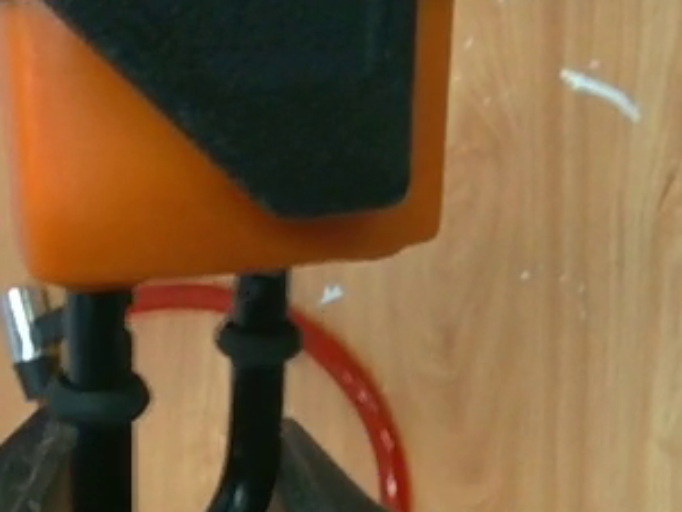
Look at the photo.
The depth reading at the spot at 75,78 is 7.9 cm.
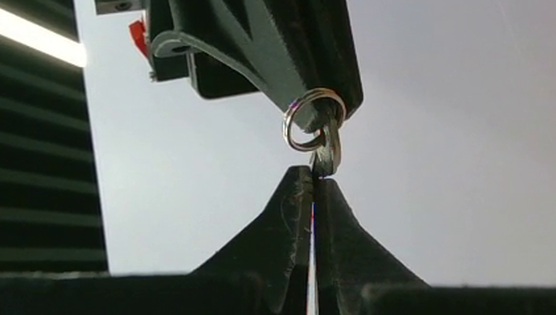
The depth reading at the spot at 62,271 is 222.0 cm.
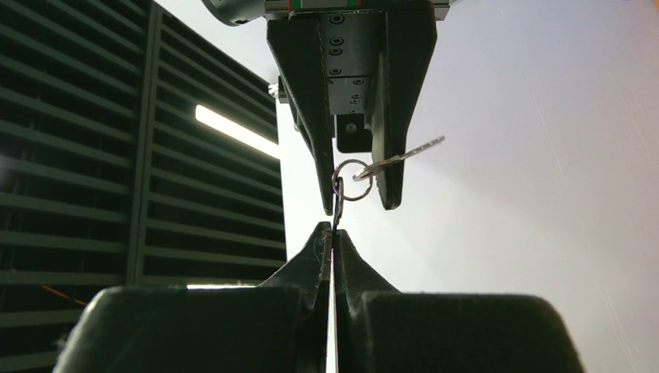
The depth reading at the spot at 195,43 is 285.7 cm.
